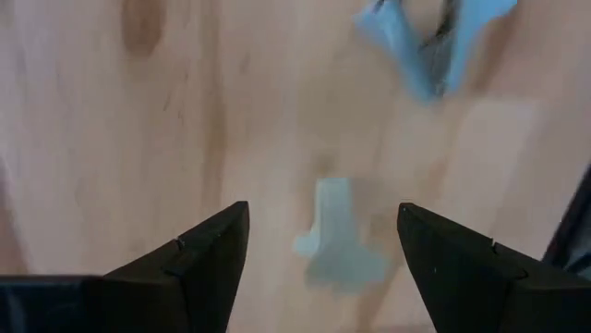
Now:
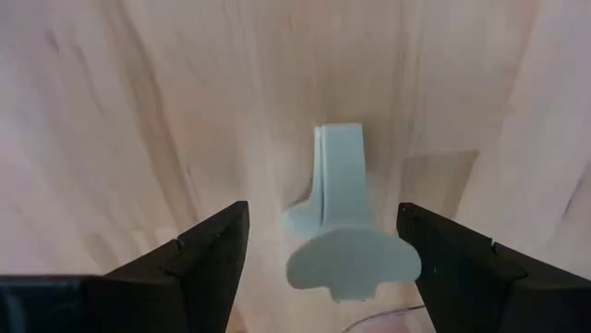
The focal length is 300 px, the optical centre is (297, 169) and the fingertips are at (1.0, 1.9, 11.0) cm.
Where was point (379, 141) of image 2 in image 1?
[360, 195]
